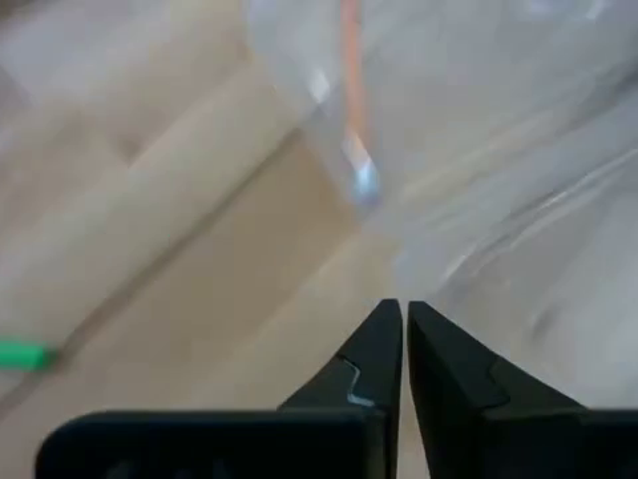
Tell me the distance between the camera and the spot at (330, 237). (in m)
0.196 metres.
Taking 0.08 metres as the threshold, is the spot at (101, 401) beyond it from the camera?
Yep.
Give the depth of the spot at (177, 254) relative to the camera. (in m)
0.191 metres.
